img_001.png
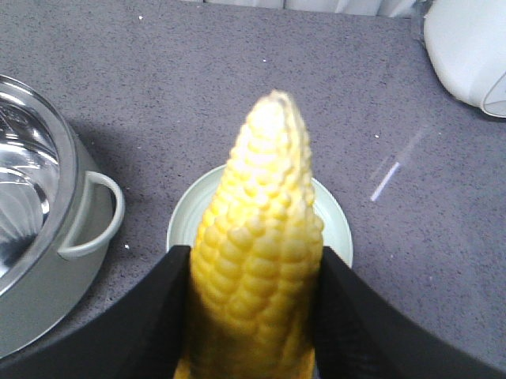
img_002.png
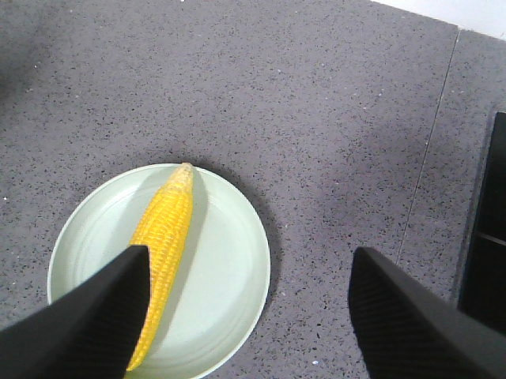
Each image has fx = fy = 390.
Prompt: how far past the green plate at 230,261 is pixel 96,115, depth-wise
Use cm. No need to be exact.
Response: 8

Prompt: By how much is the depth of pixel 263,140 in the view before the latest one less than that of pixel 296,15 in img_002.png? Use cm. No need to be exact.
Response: 40

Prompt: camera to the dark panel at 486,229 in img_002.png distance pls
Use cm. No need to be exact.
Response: 38

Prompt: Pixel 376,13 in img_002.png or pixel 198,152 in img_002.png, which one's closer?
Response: pixel 198,152 in img_002.png

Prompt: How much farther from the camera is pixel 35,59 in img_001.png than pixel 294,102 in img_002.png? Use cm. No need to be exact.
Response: 9

